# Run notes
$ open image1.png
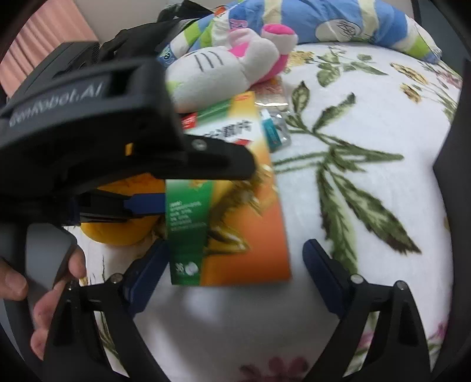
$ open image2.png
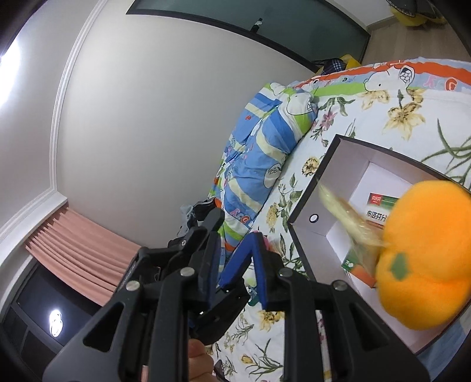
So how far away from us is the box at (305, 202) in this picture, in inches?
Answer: 13.4 inches
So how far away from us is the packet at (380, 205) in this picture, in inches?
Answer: 9.2 inches
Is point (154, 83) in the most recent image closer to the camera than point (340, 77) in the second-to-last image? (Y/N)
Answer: N
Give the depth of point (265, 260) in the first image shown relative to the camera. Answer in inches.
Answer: 3.8 inches
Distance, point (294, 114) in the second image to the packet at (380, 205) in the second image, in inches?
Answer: 19.4 inches
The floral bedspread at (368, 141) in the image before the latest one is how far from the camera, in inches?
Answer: 5.2 inches
